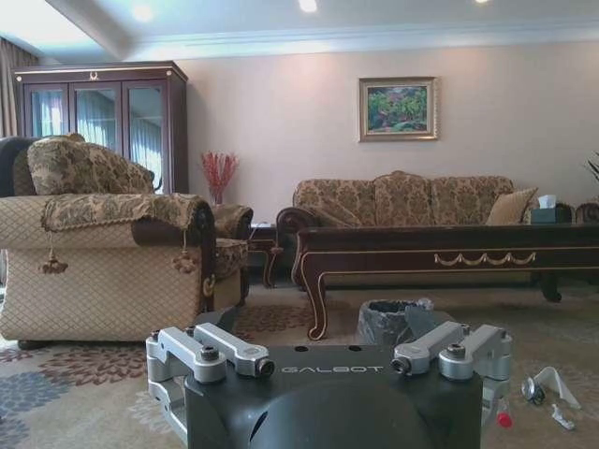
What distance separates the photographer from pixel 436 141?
3.726 m

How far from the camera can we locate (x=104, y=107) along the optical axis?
3.492 m

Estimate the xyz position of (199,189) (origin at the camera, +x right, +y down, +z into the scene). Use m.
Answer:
(-1.037, -0.415, 3.794)

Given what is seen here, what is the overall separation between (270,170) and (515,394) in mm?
3091

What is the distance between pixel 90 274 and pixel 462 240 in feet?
5.336

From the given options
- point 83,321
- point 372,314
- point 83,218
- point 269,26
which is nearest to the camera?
point 372,314

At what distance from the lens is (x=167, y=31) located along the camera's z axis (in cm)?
370.7

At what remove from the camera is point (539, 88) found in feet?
12.033

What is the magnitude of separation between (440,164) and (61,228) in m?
3.354

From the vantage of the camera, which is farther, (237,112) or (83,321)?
(237,112)

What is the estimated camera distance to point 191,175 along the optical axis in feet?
12.605

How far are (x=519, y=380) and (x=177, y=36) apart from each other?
411.7 centimetres

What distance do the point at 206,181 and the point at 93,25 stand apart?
1.730 meters

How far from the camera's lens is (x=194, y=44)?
382.6 centimetres

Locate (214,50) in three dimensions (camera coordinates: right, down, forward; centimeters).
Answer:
(-89.3, -187.1, 381.8)

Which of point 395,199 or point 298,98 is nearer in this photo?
point 395,199

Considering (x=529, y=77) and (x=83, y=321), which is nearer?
(x=83, y=321)

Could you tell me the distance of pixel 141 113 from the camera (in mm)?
3480

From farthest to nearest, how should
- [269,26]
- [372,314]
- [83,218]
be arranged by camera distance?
[269,26] > [83,218] > [372,314]

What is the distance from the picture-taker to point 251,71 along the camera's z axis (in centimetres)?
380.4

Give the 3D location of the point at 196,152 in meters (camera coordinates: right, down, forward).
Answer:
(-1.088, -0.810, 3.837)

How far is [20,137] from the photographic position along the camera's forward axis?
1.570 meters

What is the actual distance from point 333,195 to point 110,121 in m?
2.237
